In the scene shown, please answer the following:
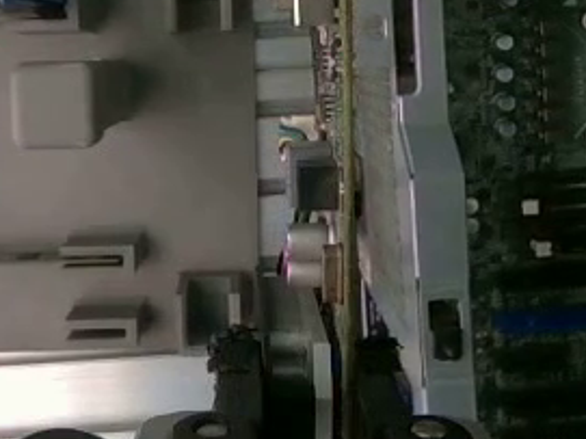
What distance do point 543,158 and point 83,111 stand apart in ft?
0.776

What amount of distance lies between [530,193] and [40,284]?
24.6cm

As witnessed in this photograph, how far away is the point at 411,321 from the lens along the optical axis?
0.949 feet

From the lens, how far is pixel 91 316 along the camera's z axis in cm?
42.0

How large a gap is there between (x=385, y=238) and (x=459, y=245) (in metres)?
0.061

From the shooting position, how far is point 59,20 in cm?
37.2

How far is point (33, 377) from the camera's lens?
0.448 meters

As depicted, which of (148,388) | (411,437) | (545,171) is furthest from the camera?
(148,388)

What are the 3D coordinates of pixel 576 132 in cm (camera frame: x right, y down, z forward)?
(13.7, -4.2, 41.6)

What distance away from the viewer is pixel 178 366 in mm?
450

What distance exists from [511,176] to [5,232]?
0.827 ft

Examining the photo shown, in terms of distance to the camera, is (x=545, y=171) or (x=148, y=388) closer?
(x=545, y=171)

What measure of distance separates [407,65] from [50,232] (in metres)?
0.227

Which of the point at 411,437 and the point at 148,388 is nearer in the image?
the point at 411,437

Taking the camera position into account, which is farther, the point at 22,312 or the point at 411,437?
the point at 22,312

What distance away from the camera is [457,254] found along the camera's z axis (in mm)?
270

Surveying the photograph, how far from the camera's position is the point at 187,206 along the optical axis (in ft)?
1.407

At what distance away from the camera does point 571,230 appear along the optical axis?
0.421m

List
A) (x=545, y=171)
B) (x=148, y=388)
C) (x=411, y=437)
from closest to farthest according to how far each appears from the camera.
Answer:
(x=411, y=437) → (x=545, y=171) → (x=148, y=388)

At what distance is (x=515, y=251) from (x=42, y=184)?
23.6cm

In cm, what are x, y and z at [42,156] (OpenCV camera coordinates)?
(-12.5, -3.1, 41.9)

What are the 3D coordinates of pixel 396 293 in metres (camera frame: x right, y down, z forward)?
(0.038, 0.026, 0.319)

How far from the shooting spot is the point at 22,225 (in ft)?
1.397
